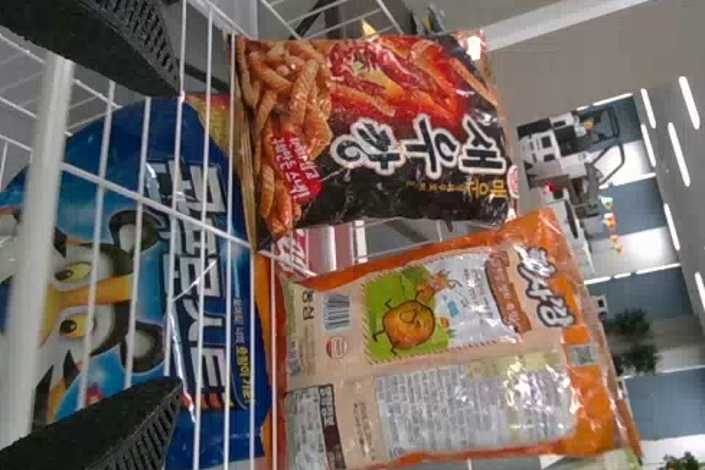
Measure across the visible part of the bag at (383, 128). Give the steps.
True span ≈ 18.4 cm
Opposite edges: (251, 142), (497, 117)
Span in the image = √((497 − 251)² + (142 − 117)²) = 247 px
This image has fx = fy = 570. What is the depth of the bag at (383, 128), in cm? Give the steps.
Distance = focal length × true span / span in the image = 570 × 18.4 / 247 = 42.5 cm
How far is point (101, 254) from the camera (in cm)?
39.0
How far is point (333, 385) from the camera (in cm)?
34.0
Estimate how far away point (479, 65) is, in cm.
44.5
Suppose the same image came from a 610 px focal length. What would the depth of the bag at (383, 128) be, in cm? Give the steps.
Distance = focal length × true span / span in the image = 610 × 18.4 / 247 = 45.4 cm
